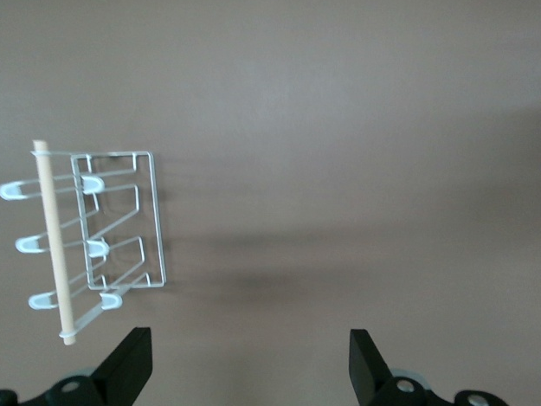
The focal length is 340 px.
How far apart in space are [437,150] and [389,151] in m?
0.08

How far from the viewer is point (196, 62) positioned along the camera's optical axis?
0.52 metres

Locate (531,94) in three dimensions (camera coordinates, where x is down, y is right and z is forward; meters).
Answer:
(-0.167, 0.402, 0.512)

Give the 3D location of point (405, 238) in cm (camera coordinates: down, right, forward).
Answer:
(5.9, 22.5, 55.3)

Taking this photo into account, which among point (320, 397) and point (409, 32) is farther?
point (320, 397)

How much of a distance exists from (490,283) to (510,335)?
0.343 feet

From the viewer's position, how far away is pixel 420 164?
1.752ft

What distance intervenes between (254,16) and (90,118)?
1.006ft

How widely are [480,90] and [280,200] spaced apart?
35.5cm

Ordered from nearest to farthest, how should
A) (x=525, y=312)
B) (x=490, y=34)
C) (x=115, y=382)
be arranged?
(x=115, y=382) → (x=490, y=34) → (x=525, y=312)

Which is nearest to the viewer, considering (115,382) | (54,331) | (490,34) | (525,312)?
(115,382)

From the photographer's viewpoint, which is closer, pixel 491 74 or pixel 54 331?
pixel 491 74

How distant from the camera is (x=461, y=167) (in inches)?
20.96

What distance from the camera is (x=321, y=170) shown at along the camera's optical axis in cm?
54.2

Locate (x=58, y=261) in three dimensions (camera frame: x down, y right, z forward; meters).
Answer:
(0.070, -0.255, 0.401)

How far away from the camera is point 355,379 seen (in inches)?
5.43

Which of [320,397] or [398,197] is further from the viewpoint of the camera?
[320,397]

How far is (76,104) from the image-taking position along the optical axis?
540 millimetres

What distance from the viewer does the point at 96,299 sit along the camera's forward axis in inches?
23.08

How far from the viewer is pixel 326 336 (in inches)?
23.01

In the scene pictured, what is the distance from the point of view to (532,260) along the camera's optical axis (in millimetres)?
551

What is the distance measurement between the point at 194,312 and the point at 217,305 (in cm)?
4.5

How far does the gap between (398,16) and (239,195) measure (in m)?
0.37
